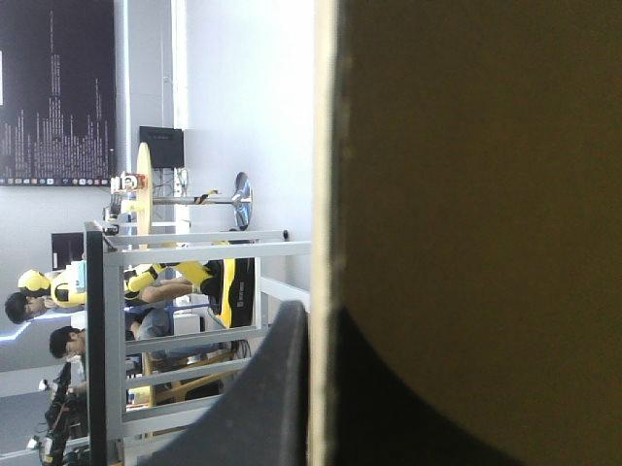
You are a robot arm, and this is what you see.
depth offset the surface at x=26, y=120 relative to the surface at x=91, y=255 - 12 feet
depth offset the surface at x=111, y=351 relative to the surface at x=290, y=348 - 5 feet
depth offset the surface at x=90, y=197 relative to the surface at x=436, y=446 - 18 feet
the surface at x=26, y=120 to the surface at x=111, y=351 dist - 15 feet
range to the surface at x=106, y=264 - 5 feet
